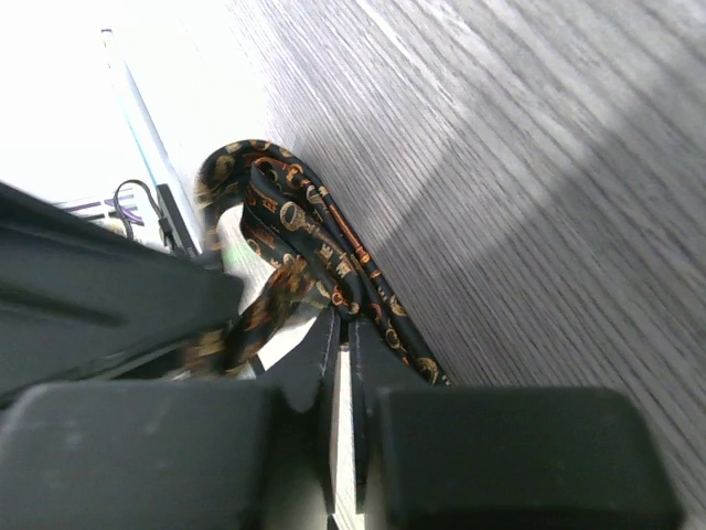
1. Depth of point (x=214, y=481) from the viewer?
~3.6 cm.
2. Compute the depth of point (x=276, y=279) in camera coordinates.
~13.9 cm.
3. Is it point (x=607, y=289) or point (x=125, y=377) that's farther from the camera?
Point (x=125, y=377).
